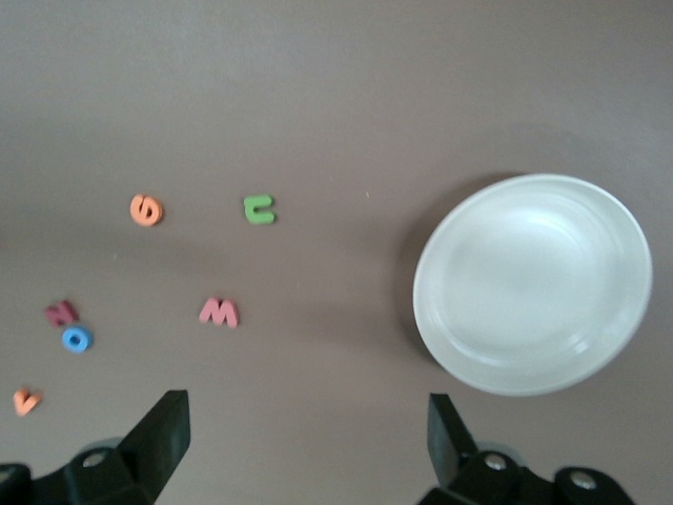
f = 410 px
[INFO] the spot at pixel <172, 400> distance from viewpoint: 5.4 inches
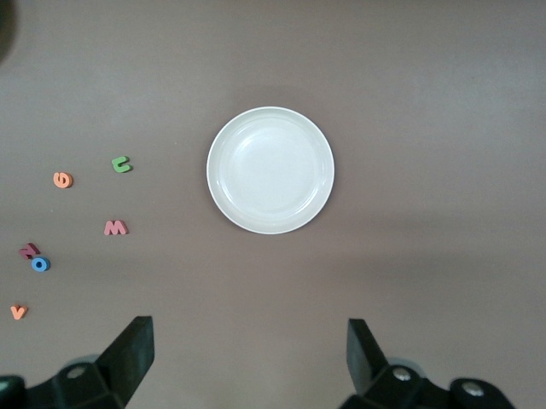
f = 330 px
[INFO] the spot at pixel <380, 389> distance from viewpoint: 3.9 inches
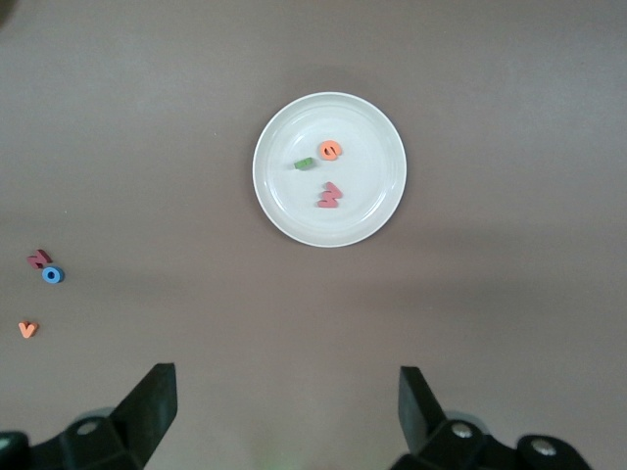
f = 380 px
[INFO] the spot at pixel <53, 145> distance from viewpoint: 19.9 inches
